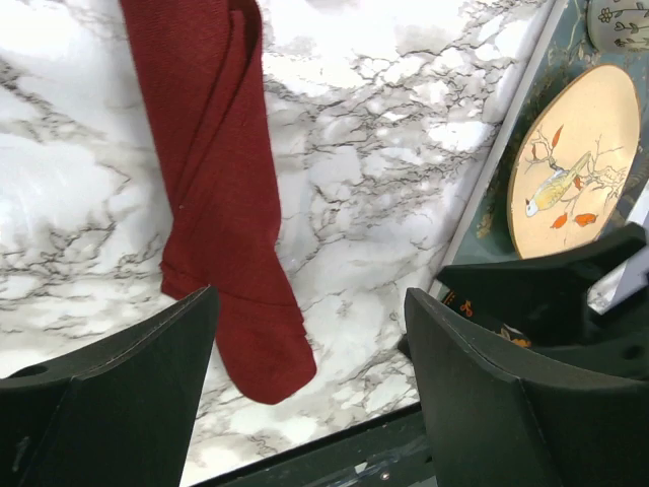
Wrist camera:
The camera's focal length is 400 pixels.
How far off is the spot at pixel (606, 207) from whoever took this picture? 44.9 cm.
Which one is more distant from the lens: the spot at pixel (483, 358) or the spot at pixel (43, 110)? The farther one is the spot at pixel (43, 110).
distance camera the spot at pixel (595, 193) Its depth is about 43.9 cm.
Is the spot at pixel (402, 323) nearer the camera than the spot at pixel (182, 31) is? Nope.
